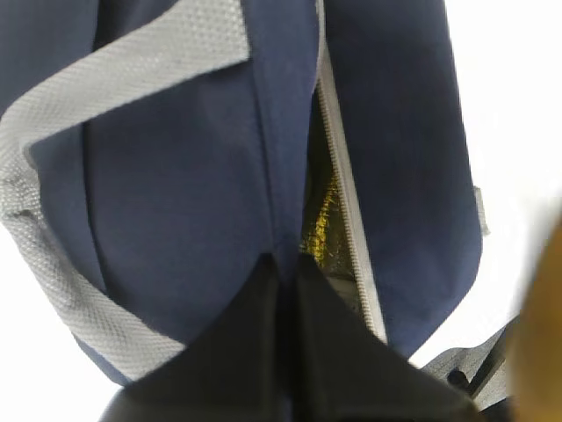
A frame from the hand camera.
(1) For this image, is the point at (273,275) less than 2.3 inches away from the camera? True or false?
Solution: false
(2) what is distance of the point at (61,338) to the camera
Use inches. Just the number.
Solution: 11.5
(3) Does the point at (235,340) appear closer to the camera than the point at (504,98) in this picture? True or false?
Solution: true
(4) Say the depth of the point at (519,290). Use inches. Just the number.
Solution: 20.1
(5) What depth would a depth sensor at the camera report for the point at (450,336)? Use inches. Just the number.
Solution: 18.3
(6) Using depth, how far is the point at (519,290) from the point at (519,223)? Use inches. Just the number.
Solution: 3.2
